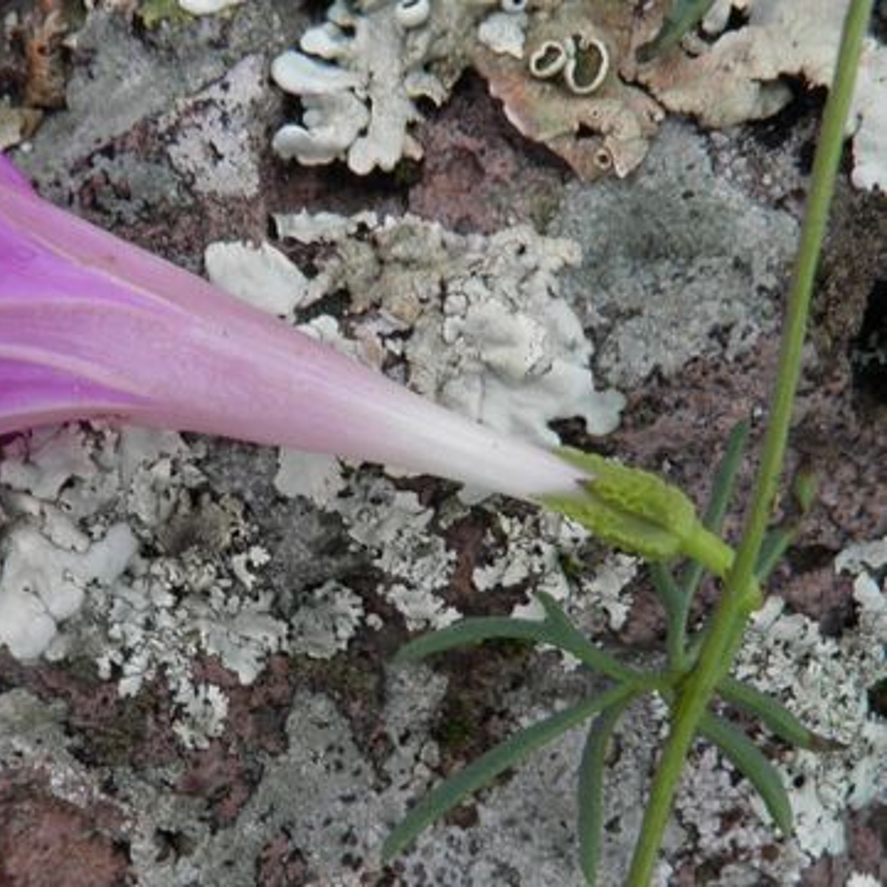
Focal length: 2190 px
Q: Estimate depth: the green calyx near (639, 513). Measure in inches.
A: roughly 5.7 in
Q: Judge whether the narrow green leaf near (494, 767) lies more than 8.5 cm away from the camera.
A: yes
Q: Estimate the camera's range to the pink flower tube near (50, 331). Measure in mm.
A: roughly 150 mm
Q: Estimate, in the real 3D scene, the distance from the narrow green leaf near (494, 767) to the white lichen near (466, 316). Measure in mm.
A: roughly 33 mm
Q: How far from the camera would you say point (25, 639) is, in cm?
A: roughly 16.8 cm
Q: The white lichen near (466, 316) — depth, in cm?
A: roughly 16.4 cm
